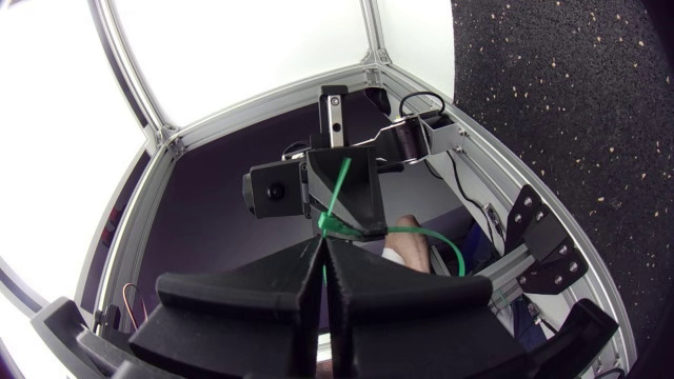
Camera distance of the point at (x=319, y=41)? I need it in millimetres. Reply in plain English.

Around 638mm.

Which is closer to where the photo was taken from, the point at (x=301, y=16) or the point at (x=367, y=158)? Reply in plain English.

Looks like the point at (x=367, y=158).

Need depth of the point at (x=355, y=193) from the camera. I need it in millimetres. Reply in plain English.

About 145mm.

100mm — is the point at (x=516, y=177) closer than that to the camera? Answer yes or no.

no

How far does the point at (x=301, y=16) sit from the point at (x=516, y=177)? I need it in millimetres. Reply in plain English.

Close to 656mm.

